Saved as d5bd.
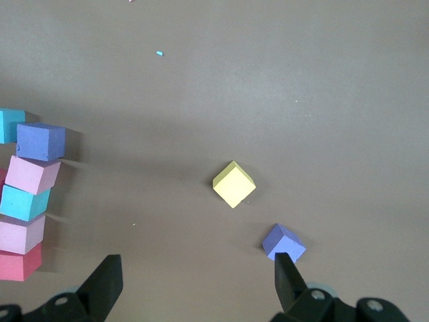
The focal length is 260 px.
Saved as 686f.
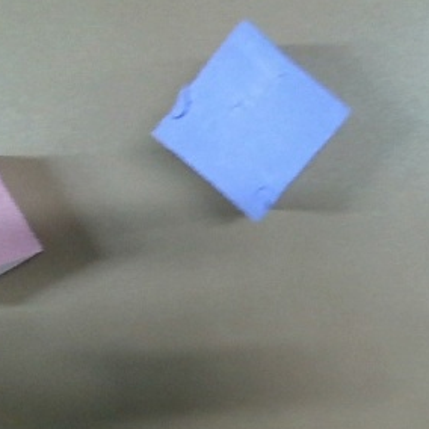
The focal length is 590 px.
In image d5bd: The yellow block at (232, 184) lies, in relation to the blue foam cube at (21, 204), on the right side of it in the image.
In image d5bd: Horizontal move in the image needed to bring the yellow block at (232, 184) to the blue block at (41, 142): left.
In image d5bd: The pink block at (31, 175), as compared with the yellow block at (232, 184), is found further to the left in the image.
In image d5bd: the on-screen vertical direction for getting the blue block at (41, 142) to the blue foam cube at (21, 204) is down
